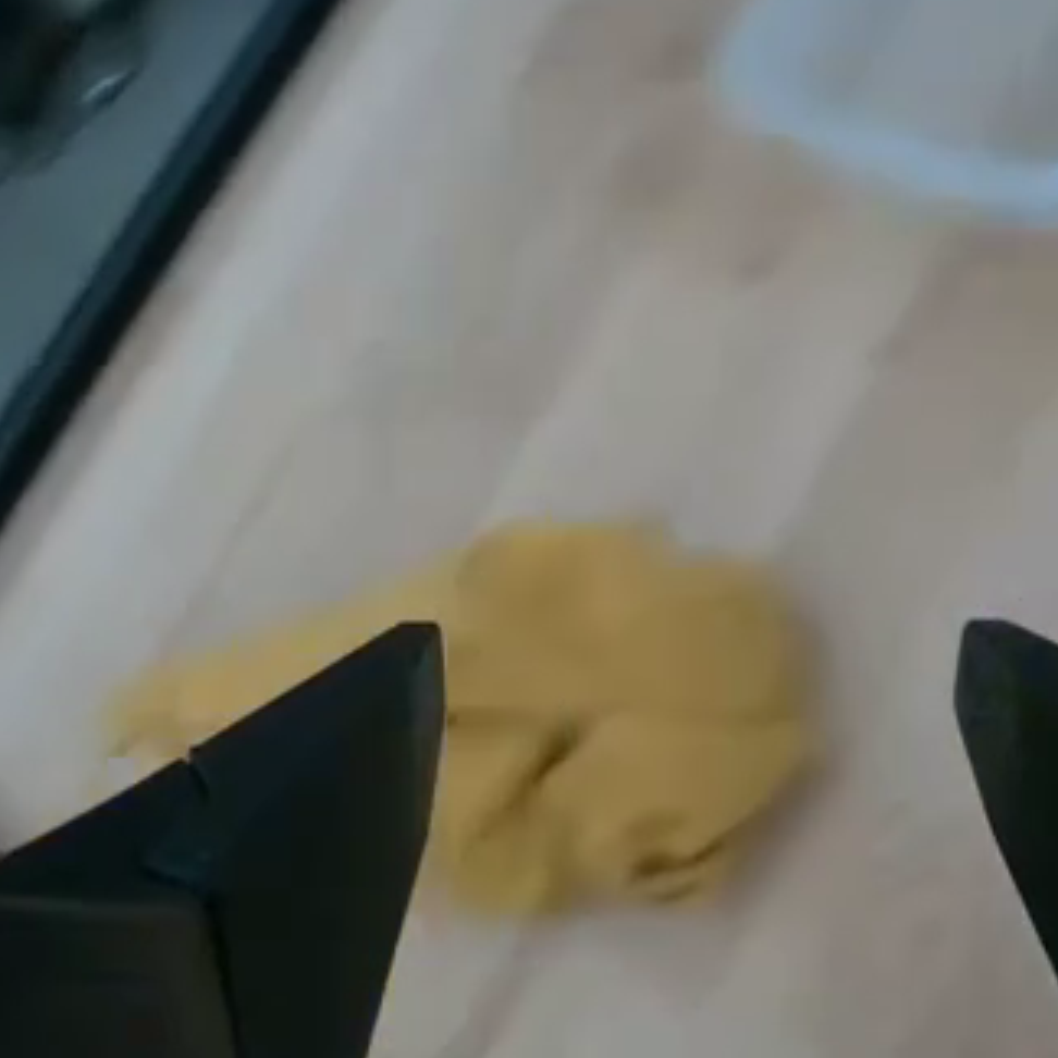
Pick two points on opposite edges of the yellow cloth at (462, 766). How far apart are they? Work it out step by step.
Physical span ≈ 9.1 cm
Edges: (455, 556), (468, 898)
Apparent span = √((468 − 455)² + (898 − 556)²) = 342 px
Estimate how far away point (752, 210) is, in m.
0.347
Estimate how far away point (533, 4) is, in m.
0.421
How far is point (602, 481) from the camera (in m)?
0.337
